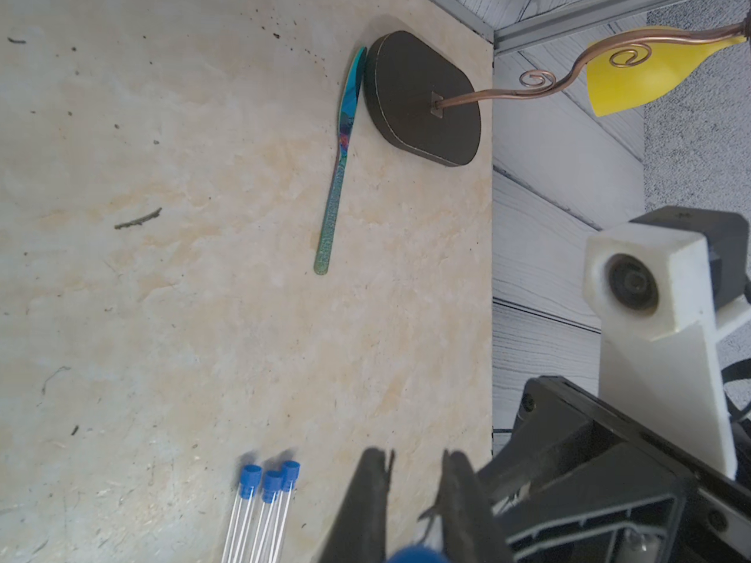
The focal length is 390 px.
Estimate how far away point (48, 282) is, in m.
0.23
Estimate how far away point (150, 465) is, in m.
0.27
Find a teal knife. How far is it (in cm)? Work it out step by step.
Location: (337, 169)
Opposite edges: (318, 274), (358, 50)
Apparent span = sqrt((358 - 318)^2 + (274 - 50)^2) = 228 px
Physical span ≈ 21.7 cm
Distance from the camera = focal length * physical span / apparent span = 390 * 21.7 / 228 = 37.1 cm
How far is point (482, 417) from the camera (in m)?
0.65
